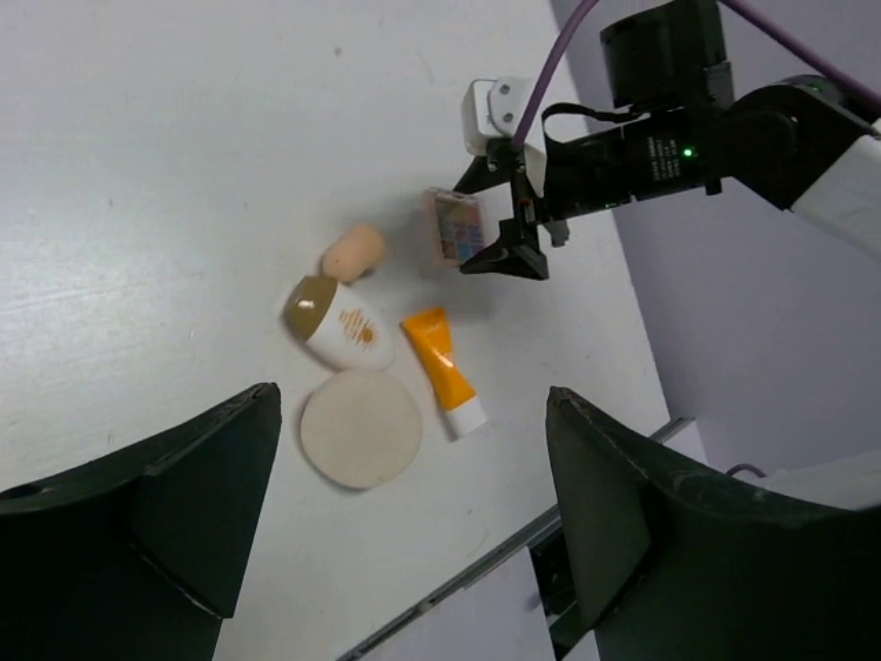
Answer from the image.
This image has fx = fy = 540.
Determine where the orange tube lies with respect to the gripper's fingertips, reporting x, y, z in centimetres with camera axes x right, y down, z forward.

(1.8, 1.3, 32.5)

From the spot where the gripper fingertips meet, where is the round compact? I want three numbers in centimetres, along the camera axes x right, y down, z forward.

(-4.4, 5.1, 24.3)

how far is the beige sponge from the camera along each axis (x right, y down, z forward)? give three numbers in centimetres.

(-6.1, -6.5, 42.4)

